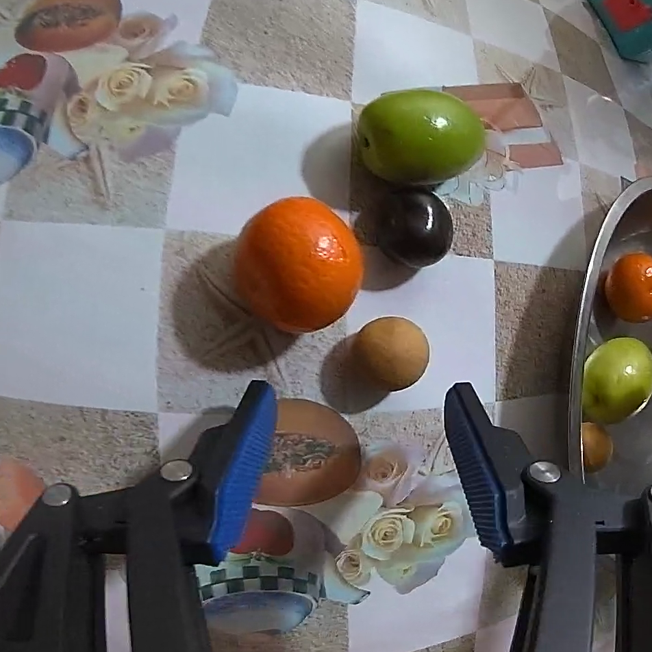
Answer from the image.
Question: In a top-to-bottom list of what's in the photo, would the green fruit at pixel (420, 135) be placed ahead of the orange at pixel (299, 259)?
Answer: Yes

Question: In a coordinate system for this image where y increases upward, would the orange at pixel (299, 259) get a higher y value than the green fruit at pixel (420, 135)?
Answer: No

Question: If this image were projected onto a thin translucent screen, which side of the green fruit at pixel (420, 135) would the orange at pixel (299, 259) seem to be on, left or right, to someone standing behind the screen?
Answer: Right

